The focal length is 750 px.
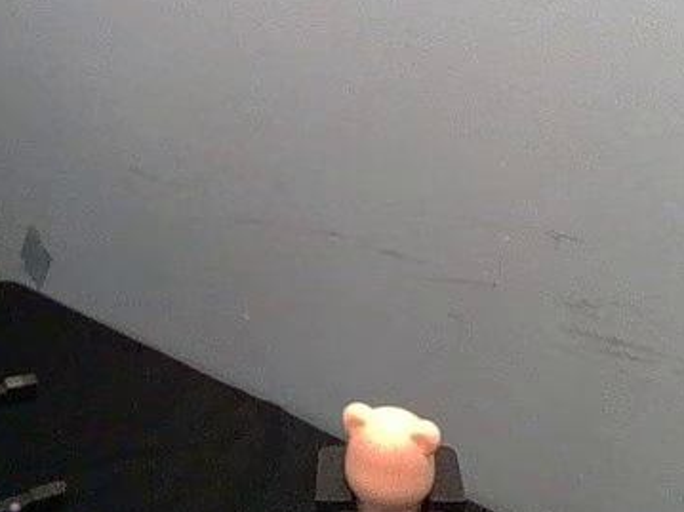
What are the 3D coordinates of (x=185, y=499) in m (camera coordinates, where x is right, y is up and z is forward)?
(-0.116, -0.181, 0.564)

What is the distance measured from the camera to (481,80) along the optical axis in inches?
17.59

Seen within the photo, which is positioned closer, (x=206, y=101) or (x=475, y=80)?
(x=475, y=80)

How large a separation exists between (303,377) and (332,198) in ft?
0.560

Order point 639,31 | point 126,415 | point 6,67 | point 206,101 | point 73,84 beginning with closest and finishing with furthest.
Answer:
1. point 639,31
2. point 206,101
3. point 126,415
4. point 73,84
5. point 6,67

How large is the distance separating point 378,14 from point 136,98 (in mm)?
271

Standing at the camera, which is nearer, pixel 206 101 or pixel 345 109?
pixel 345 109

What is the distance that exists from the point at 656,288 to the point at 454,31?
0.626 feet

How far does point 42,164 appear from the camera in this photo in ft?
2.578

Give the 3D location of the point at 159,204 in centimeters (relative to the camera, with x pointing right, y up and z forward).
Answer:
(-16.7, 4.7, 68.6)

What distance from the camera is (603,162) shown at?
418 millimetres

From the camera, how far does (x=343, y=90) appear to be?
0.513m

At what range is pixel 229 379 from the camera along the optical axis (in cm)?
70.5

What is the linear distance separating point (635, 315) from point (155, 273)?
0.453 m

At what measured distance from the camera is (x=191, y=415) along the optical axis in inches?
25.74

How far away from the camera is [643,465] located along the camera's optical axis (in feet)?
1.532

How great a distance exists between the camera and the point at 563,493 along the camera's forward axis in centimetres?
51.1

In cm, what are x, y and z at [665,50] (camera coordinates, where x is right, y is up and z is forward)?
(16.6, 10.5, 37.7)

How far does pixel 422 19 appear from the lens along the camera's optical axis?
0.457 m

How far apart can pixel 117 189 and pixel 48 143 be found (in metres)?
0.109

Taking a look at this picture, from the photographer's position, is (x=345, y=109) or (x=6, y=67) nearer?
(x=345, y=109)

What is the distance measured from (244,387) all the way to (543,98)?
398mm

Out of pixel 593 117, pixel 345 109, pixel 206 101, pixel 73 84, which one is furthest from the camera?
pixel 73 84
